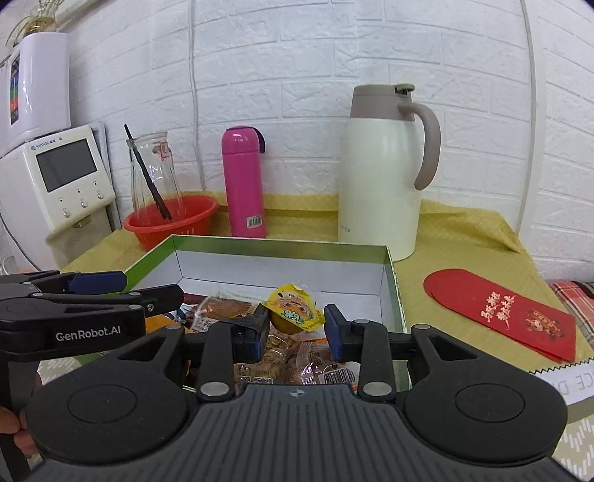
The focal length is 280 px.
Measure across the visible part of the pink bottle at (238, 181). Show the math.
Actual size ~ 6.2 cm
Opposite edges: (225, 182), (261, 181)
Apparent size = sqrt((261 - 225)**2 + (182 - 181)**2) = 36 px
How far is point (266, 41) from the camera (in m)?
0.407
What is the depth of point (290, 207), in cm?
52.7
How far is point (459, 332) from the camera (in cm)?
25.4
